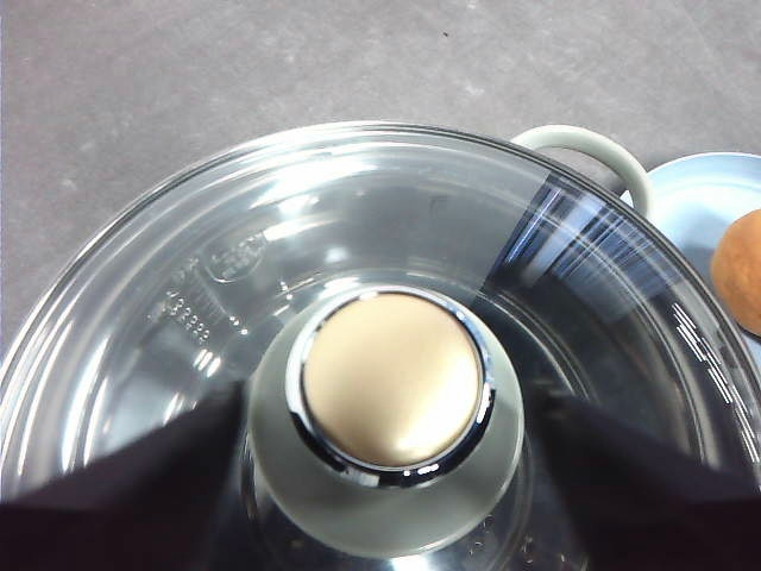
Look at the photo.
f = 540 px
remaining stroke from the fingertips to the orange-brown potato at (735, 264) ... 7 inches
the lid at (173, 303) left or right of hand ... Left
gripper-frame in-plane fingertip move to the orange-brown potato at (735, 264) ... Right 8 inches, down 1 inch
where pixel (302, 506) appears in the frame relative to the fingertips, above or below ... Below
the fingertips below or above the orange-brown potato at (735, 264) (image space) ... Below
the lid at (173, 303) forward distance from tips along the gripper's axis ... 3 inches
